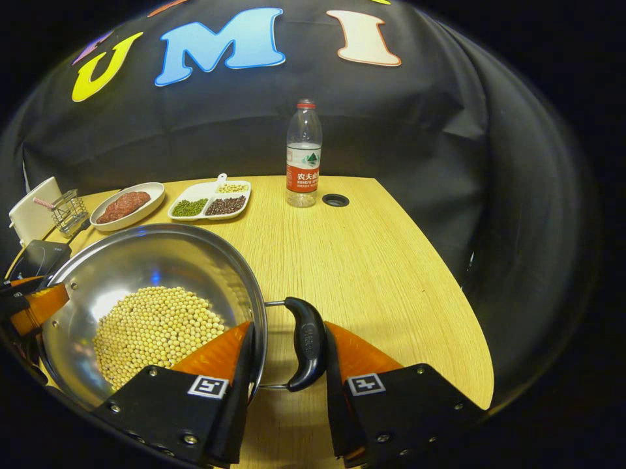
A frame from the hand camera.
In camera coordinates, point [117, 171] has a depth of 17 in.
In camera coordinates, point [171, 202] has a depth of 15 in.
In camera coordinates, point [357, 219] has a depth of 14 in.
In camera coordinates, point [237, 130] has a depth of 17 in.
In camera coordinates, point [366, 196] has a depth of 18 in.
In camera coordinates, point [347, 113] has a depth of 17 in.
